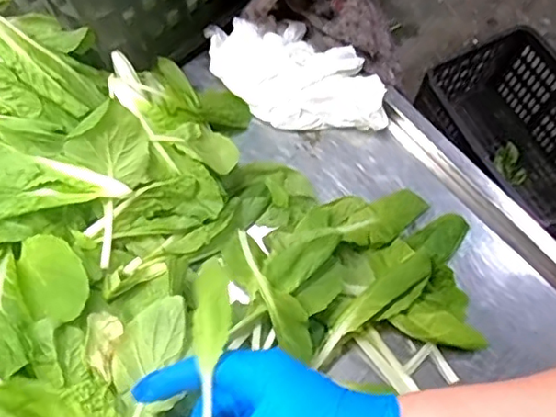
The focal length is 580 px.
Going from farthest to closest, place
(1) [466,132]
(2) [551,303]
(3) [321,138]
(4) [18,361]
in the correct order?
(1) [466,132], (3) [321,138], (2) [551,303], (4) [18,361]

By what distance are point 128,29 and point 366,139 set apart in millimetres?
289

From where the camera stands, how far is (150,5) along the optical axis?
0.621 metres

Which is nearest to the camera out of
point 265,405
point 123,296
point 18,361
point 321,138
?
point 265,405

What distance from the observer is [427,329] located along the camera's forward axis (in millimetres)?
566

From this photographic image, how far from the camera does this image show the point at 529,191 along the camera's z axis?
5.131 feet

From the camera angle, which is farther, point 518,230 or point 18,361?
point 518,230

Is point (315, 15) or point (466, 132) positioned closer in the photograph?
point (315, 15)

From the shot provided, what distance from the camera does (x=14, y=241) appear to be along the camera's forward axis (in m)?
0.531

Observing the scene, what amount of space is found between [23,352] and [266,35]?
16.84 inches

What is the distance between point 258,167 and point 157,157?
114 mm

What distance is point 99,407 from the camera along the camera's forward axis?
45.1 centimetres

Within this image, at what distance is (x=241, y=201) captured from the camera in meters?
0.620

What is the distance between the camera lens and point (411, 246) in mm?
615

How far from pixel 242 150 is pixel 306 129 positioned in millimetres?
78

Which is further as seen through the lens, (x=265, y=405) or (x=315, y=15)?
(x=315, y=15)

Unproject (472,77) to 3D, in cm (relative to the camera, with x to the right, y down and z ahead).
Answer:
(52.5, -35.3, 157.2)

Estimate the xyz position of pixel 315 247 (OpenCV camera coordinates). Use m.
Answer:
(0.035, 0.037, 0.549)

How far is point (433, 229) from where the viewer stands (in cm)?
61.4

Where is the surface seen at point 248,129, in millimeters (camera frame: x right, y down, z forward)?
(-34, -92, 673)

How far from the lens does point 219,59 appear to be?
68.1 centimetres

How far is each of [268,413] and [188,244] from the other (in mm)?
263

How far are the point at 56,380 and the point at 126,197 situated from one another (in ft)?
0.596
